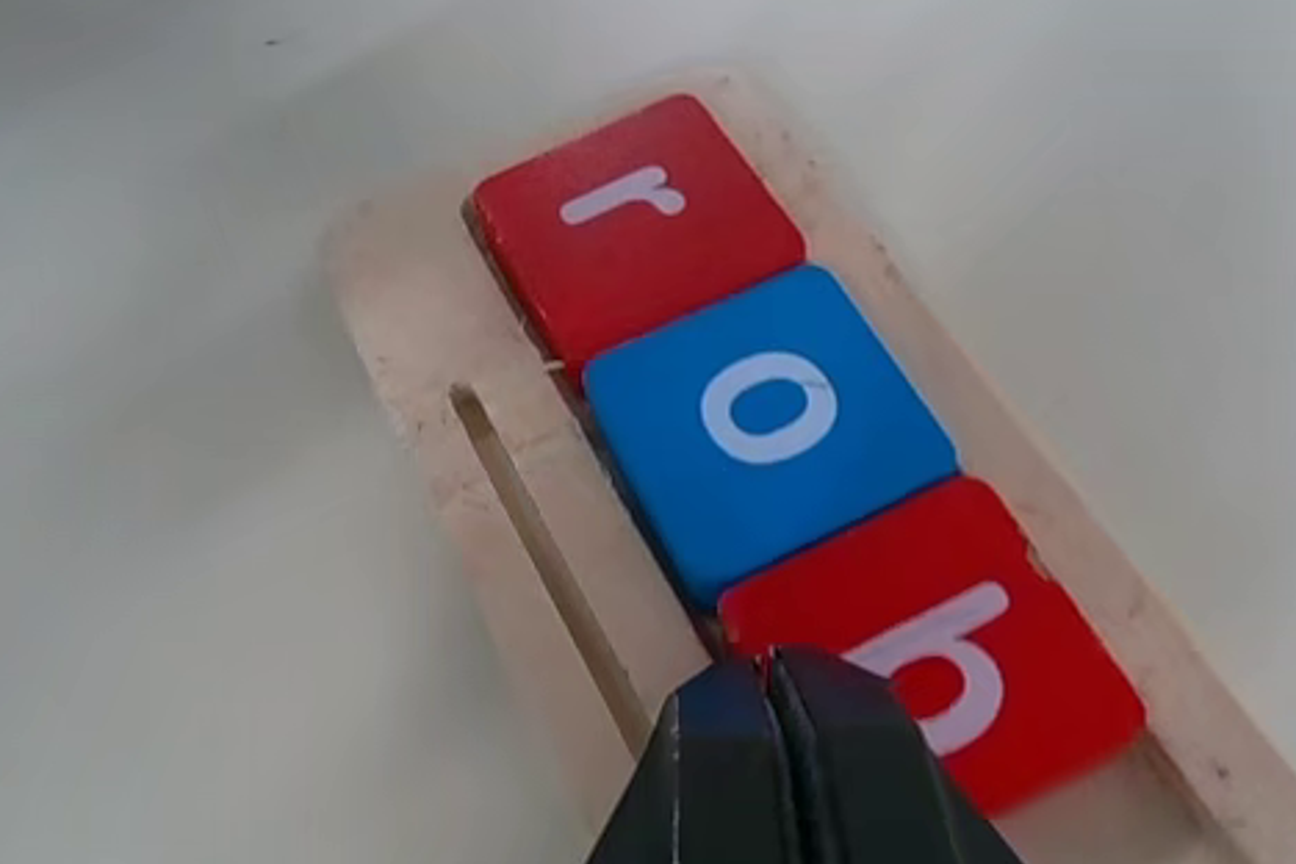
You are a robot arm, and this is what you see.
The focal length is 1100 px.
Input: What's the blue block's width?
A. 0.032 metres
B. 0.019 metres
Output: A
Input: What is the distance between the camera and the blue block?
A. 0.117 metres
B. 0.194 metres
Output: A
